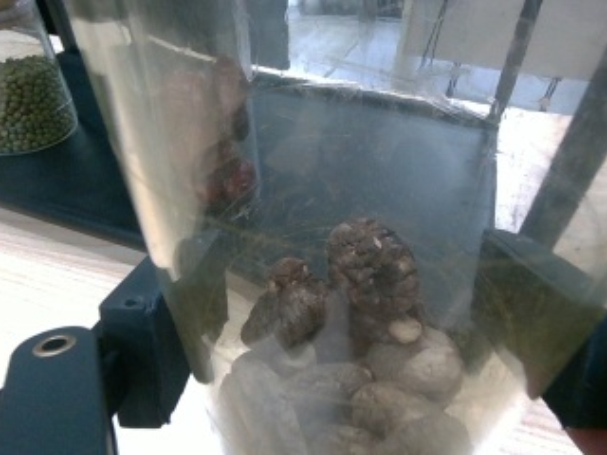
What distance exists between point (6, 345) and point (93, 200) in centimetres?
8.4

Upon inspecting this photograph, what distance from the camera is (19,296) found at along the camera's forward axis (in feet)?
0.601

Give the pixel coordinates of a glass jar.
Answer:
[331,236]

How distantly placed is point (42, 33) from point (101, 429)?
27.0cm

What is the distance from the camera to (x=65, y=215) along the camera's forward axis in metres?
0.209

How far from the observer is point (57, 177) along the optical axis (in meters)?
0.237

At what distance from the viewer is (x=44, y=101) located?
25.0cm

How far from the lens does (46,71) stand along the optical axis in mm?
249

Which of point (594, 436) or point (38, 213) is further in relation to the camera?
point (38, 213)

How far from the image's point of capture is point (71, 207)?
21.3cm

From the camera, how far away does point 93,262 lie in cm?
20.0

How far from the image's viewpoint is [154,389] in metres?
0.071

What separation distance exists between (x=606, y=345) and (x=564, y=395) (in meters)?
0.012

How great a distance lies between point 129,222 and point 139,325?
0.150m

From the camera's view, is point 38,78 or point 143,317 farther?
point 38,78

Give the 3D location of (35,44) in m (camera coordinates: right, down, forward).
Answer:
(-0.154, -0.105, 0.239)

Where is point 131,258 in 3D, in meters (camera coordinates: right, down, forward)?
(-0.083, 0.015, 0.201)
